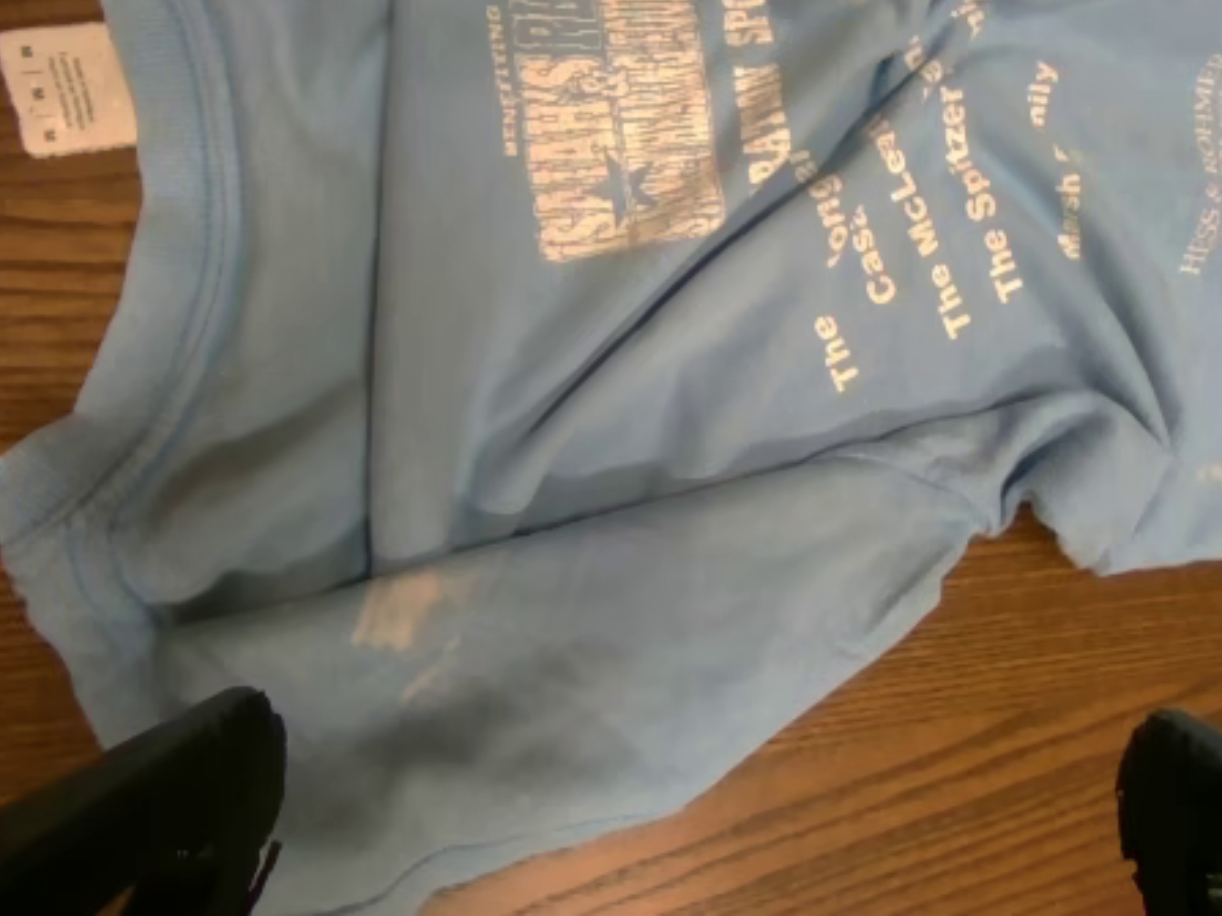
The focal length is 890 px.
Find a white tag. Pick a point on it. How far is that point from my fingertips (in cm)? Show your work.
Where the fingertips would meet: at (700, 741), depth ≈ 9.5 cm
White tag: at (64, 83), depth ≈ 19.4 cm
Ahead = object depth − fingertip depth = 19.4 − 9.5 = 9.9 cm
Right of the fingertips ≈ -14.1 cm
Down from the fingertips ≈ -10.9 cm
Distance = √(ahead² + right² + down²) = √(9.9² + (-14.1)² + (-10.9)²) = 20.4 cm
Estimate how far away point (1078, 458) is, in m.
0.280
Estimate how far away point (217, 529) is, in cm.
21.3
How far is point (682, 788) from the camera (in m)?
0.242
